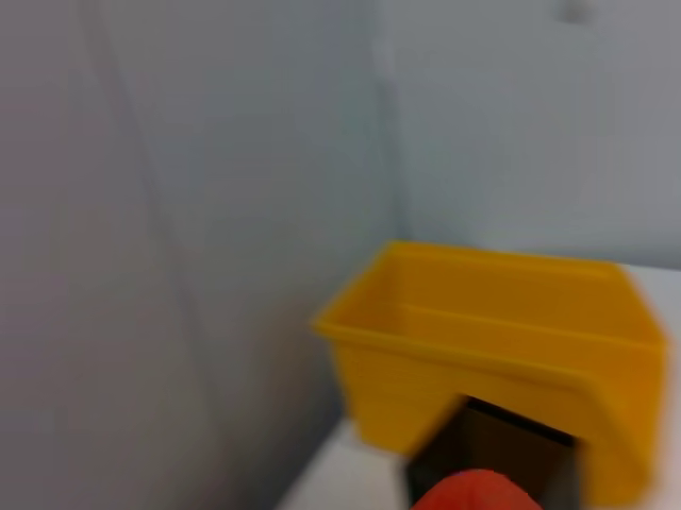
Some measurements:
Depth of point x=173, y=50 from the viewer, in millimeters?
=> Roughly 449 mm.
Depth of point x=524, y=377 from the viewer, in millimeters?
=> Roughly 380 mm.
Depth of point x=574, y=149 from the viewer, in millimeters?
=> Roughly 695 mm.
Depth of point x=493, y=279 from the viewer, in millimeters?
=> Roughly 505 mm.
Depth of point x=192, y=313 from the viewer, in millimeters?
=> Roughly 478 mm.
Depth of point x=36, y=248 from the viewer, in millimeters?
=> Roughly 356 mm.
